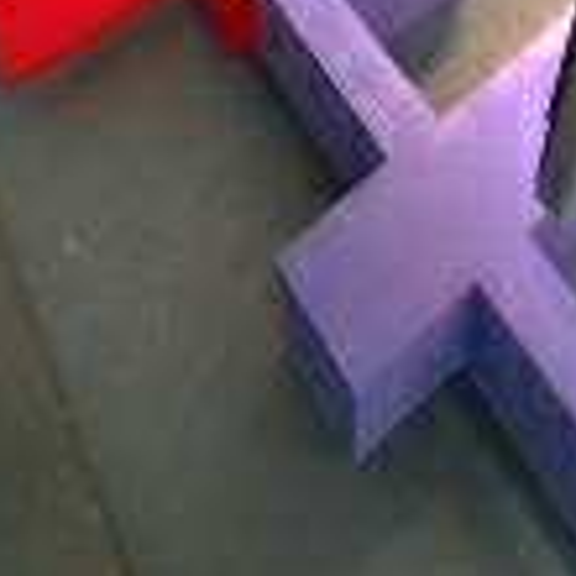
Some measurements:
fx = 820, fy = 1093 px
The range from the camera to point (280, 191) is 22.8 cm.
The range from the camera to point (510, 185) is 18.8 cm.
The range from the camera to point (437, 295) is 17.9 cm.
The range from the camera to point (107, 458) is 20.3 cm.
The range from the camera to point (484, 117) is 19.5 cm.
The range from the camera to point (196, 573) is 19.2 cm.
